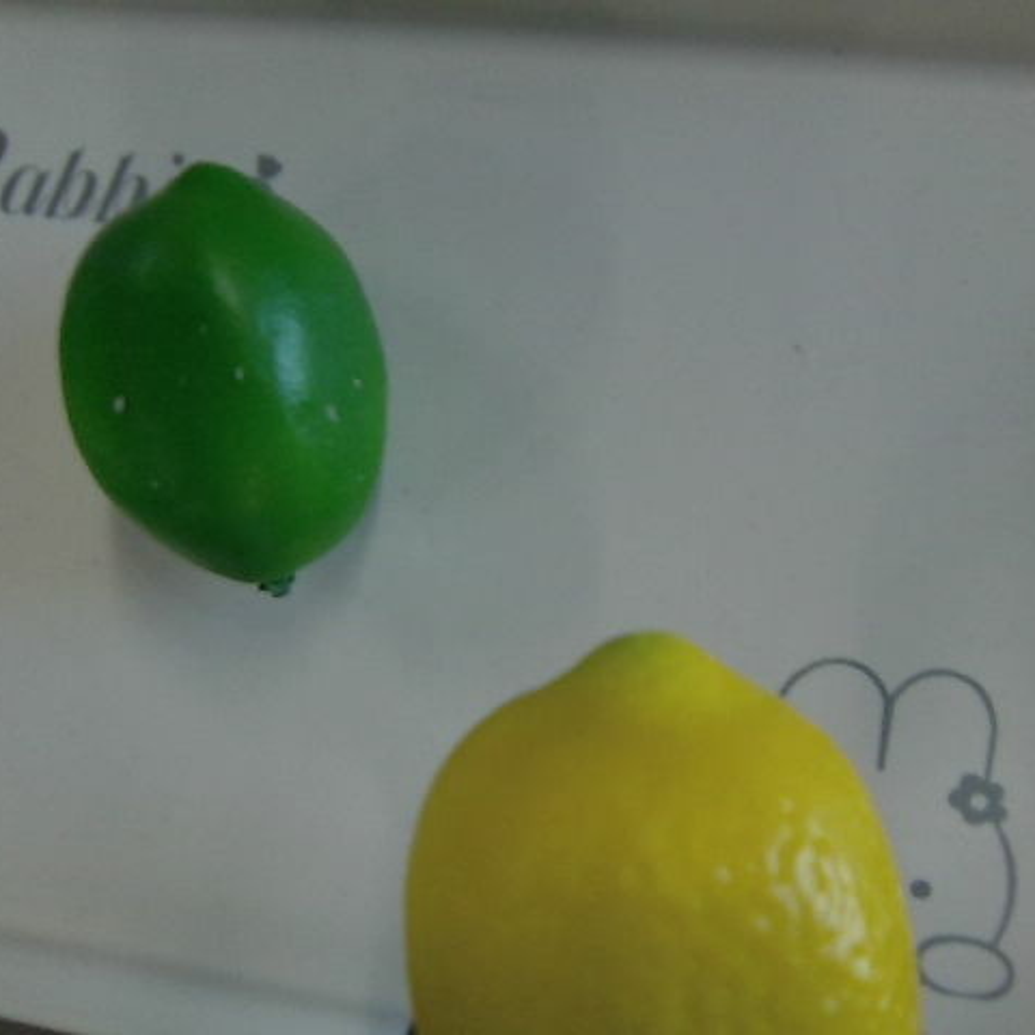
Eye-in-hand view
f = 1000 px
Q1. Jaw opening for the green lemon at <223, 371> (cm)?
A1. 6.4

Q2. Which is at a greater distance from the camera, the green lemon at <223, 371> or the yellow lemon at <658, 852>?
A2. green lemon

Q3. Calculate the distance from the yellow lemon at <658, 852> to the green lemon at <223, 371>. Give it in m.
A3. 0.098

